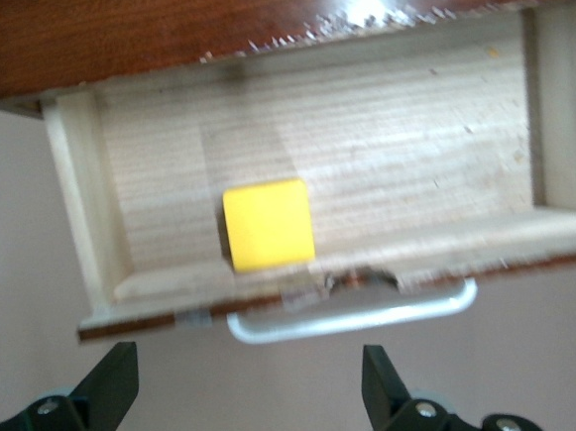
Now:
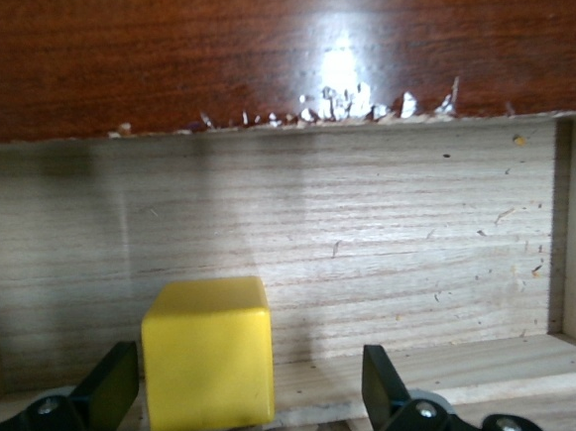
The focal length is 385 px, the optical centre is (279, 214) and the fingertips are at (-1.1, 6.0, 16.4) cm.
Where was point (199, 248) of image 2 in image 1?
[254, 159]
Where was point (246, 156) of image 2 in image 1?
[281, 89]
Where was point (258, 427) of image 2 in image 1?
[305, 266]
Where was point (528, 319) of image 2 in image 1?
[515, 195]
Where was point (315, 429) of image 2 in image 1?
[345, 267]
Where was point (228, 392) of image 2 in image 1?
[282, 237]
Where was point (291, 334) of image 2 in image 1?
[327, 220]
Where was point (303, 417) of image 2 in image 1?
[336, 261]
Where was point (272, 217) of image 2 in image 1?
[303, 132]
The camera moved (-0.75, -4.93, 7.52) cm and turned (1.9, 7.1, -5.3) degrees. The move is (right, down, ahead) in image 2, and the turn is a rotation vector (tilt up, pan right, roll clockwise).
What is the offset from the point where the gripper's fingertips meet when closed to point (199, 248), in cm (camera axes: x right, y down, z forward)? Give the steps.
In image 1: (254, 159)
Lens distortion: small
Corrected for the turn = (254, 159) rotated by (-1.9, -7.1, 5.3) degrees = (210, 167)
Parallax in y = 167 - 248 = -81 px
Pixels from centre = 167 - 214 = -47 px
Depth = (focal length * move down - pixels from centre * move ahead) / parallax = (385 * (-4.93) - (-47) * 7.52) / (-81) = (-1898.05 - (-353.44)) / (-81) = -1544.61 / (-81) = 19.1 cm
Right of the camera = (x - centre x) * depth / focal length = (199 - 279) * 19.1 / 385 = -4.0 cm
Down from the camera = (y - centre y) * depth / focal length = (248 - 214) * 19.1 / 385 = 1.7 cm
Offset = (right, down, depth) - fingertips = (-4.0, 1.7, 19.1) - (-1.1, 6.0, 16.4) = (-2.9, -4.3, 2.7) cm
Would closing now pinch that exact spot? no
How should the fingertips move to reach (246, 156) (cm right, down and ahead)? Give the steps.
In image 1: (281, 89)
Lens distortion: small
Corrected for the turn = (281, 89) rotated by (-1.9, -7.1, 5.3) degrees = (244, 101)
Parallax in y = 101 - 156 = -55 px
Pixels from centre = 101 - 214 = -113 px
Depth = (focal length * move down - pixels from centre * move ahead) / parallax = (385 * (-4.93) - (-113) * 7.52) / (-55) = (-1898.05 - (-849.76)) / (-55) = -1048.29 / (-55) = 19.1 cm
Right of the camera = (x - centre x) * depth / focal length = (246 - 279) * 19.1 / 385 = -1.6 cm
Down from the camera = (y - centre y) * depth / focal length = (156 - 214) * 19.1 / 385 = -2.9 cm
Offset = (right, down, depth) - fingertips = (-1.6, -2.9, 19.1) - (-1.1, 6.0, 16.4) = (-0.5, -8.9, 2.7) cm
Would closing now pinch that exact spot? no
